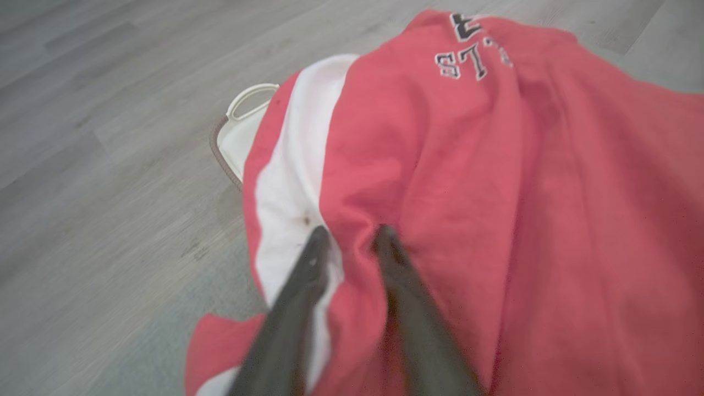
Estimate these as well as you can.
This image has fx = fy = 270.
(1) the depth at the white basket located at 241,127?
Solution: It's 50.0 centimeters away.
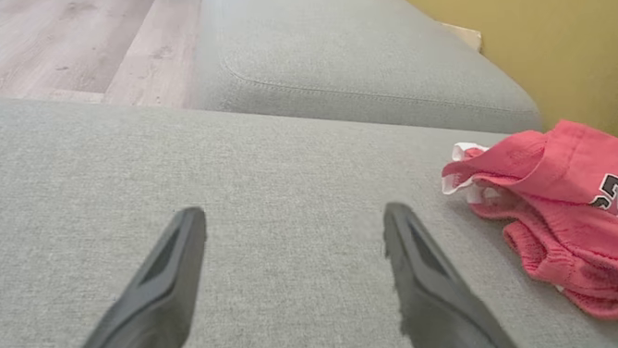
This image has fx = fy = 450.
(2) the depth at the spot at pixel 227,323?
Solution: It's 22.6 centimeters away.
